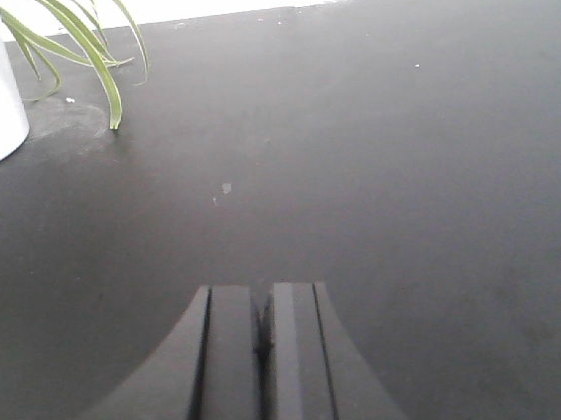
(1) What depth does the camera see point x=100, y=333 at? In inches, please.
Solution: 11.2 inches
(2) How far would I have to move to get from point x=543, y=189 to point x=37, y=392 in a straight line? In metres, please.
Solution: 0.340 metres
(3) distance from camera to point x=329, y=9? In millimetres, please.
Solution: 708 millimetres
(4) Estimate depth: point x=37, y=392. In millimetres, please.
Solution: 256 millimetres
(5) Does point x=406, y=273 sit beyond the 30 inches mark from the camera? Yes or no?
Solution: No
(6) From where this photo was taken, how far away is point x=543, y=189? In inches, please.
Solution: 13.7 inches
